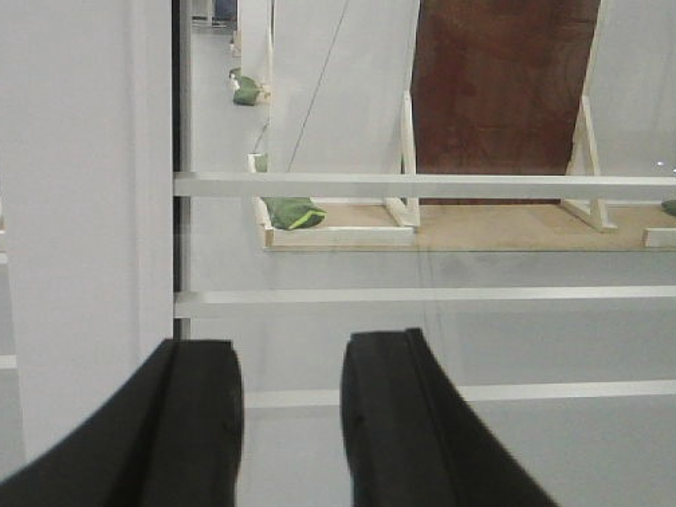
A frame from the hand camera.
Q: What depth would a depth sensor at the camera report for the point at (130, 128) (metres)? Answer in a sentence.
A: The camera's distance to the point at (130, 128) comes out to 0.307 m.
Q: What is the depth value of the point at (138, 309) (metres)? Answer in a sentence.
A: From the lens, the point at (138, 309) is about 0.348 m away.
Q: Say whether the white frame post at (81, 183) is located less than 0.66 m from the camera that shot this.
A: Yep.
